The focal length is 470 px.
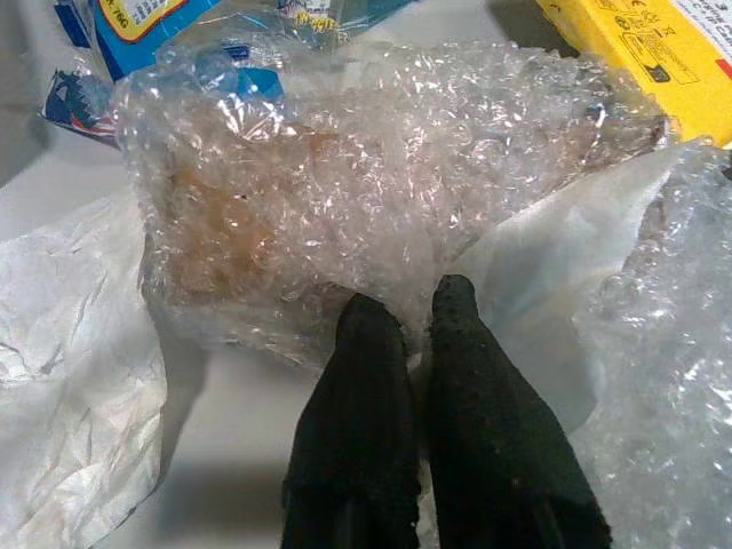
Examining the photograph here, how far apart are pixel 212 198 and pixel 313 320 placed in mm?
30

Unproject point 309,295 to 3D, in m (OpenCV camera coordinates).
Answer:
(-0.011, 0.004, 0.087)

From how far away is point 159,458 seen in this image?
113 millimetres

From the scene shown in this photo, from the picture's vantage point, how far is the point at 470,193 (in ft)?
0.312

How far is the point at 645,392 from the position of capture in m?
0.086

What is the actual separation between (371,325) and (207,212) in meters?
0.039

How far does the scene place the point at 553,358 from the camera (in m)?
0.088

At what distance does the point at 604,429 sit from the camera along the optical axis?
0.086 metres

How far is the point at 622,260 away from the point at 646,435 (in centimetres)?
3.3

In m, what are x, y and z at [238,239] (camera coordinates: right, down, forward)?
(-0.024, -0.006, 0.087)

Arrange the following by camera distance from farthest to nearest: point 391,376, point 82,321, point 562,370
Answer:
point 82,321
point 562,370
point 391,376

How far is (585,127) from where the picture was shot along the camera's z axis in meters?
0.101

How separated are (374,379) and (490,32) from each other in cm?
17.2

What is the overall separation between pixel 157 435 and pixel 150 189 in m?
0.058

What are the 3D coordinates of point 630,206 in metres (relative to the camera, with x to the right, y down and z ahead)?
(0.053, -0.013, 0.092)

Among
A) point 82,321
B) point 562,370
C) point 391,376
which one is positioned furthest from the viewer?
point 82,321

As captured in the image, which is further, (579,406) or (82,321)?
(82,321)

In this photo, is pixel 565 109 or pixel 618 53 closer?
pixel 565 109

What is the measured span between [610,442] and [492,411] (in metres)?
0.040

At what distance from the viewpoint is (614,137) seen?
101 millimetres

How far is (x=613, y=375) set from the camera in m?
0.087

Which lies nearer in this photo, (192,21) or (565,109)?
(565,109)

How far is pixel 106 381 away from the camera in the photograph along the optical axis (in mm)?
111
